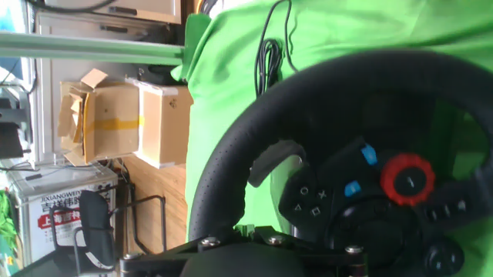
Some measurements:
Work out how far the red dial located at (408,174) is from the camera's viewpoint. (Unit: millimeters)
240 millimeters.
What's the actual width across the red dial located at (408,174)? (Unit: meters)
0.038 meters.
